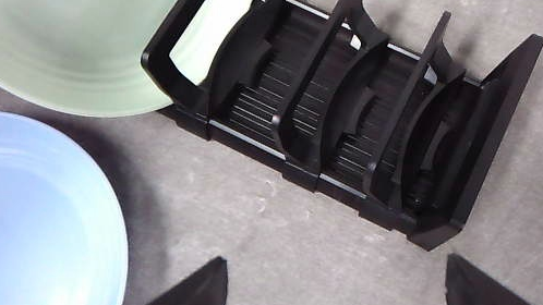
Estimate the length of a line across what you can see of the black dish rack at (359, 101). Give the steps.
Real size ~ 18.6 cm
Opposite edges: (172, 7), (496, 148)
Size in pixels = sqrt((496 - 172)**2 + (148 - 7)**2) = 353 px
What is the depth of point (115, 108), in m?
0.274
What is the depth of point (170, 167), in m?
0.319
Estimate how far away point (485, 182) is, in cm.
32.0
